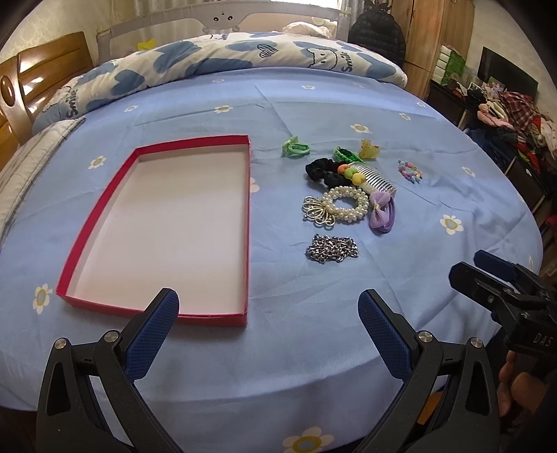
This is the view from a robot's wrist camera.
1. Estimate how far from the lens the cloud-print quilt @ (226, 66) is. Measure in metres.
0.674 metres
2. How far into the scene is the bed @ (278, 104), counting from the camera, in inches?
18.8 inches
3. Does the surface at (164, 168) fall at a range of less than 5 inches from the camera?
no
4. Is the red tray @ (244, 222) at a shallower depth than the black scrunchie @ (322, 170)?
yes
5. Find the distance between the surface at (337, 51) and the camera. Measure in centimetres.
73.6 centimetres
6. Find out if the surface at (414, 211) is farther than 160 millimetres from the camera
yes
